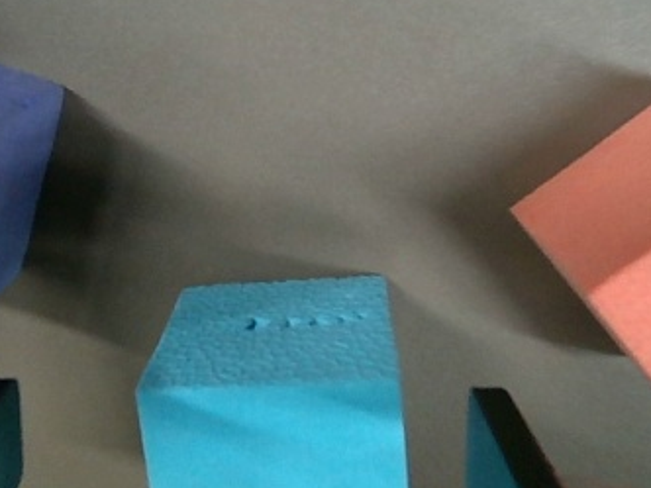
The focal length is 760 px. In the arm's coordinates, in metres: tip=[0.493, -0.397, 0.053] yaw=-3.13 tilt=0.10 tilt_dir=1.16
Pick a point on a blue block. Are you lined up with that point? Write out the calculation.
Blue block: pixel (277, 443)
Where the gripper would land: (244, 424)
Error right in the picture ≈ 0.007 m
Error up in the picture ≈ 0.000 m
Picture right, in the arm's axes = (cos(yaw), sin(yaw)) = (cos(-3.13), sin(-3.13)) = (-1.000, -0.012)
Picture up, in the arm's axes = (-sin(yaw), cos(yaw)) = (0.012, -1.000)
Move = error right × picture right + error up × picture up = 0.007 × (-1.000, -0.012) + 0.000 × (0.012, -1.000) = (-0.007, 0.000) m
Goal = tip + move = (0.493, -0.397) + (-0.007, 0.000) = (0.486, -0.397) m
Distance to move = √((-0.007)² + 0.000²) = 0.007 m
Lined up (within 0.02 m)? 0.007 < 0.02, so yes
